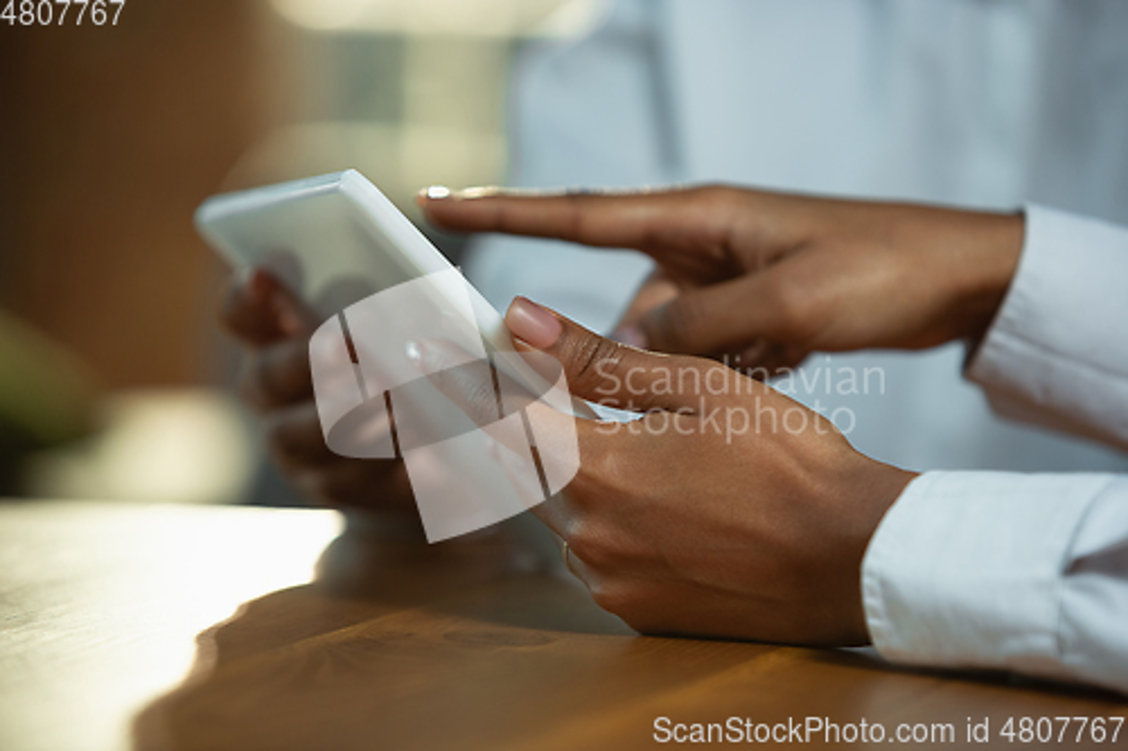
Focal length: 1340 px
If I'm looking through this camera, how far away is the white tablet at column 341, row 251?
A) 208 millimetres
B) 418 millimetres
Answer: B) 418 millimetres
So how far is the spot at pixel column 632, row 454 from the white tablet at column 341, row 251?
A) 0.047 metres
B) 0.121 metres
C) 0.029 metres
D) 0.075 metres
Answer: B) 0.121 metres
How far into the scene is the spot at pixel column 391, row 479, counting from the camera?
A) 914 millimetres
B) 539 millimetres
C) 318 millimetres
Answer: B) 539 millimetres
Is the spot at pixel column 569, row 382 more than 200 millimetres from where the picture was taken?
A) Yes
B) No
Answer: A) Yes
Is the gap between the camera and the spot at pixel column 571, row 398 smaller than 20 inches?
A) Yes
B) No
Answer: A) Yes
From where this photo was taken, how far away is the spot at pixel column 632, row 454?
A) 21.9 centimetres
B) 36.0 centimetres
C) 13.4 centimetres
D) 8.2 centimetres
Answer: B) 36.0 centimetres
